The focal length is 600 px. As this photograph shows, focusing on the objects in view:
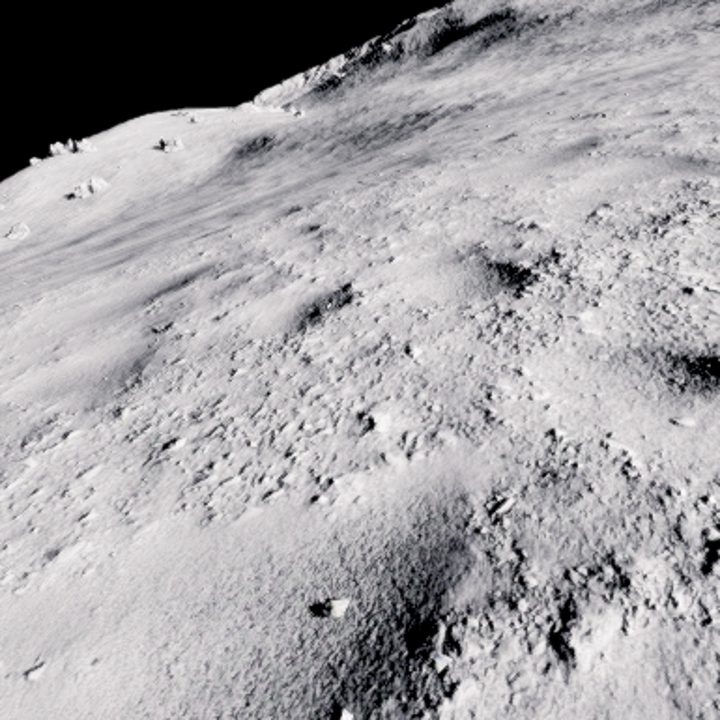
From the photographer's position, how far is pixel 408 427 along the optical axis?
7.10ft

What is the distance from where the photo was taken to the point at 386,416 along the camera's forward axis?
2269 mm

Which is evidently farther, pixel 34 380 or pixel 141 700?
pixel 34 380

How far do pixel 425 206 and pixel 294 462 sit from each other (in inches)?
146

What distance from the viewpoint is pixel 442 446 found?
2011 millimetres

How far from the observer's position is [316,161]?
57751mm

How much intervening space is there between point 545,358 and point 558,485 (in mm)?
783

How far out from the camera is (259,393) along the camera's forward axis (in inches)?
107

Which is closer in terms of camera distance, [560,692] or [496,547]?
[560,692]

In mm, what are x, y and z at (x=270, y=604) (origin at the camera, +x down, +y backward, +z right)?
(643, -1547, -238)

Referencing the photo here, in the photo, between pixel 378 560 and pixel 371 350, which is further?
pixel 371 350

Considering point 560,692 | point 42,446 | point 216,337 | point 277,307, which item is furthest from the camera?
point 277,307

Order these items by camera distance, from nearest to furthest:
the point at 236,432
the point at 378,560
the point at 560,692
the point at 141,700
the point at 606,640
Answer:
the point at 560,692, the point at 606,640, the point at 141,700, the point at 378,560, the point at 236,432

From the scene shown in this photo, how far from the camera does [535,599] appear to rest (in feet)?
4.54

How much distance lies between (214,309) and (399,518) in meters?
2.71

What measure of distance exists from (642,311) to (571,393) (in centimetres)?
69

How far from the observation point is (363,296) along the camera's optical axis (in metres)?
3.57

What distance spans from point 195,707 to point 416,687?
0.50 meters

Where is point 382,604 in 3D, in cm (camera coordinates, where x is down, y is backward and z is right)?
(60, -147, 5)

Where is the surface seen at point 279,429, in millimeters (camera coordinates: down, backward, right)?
(277, -2370, -325)

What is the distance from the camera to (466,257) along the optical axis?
376cm

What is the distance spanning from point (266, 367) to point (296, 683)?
5.92ft

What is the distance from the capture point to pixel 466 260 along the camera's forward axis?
3697 mm
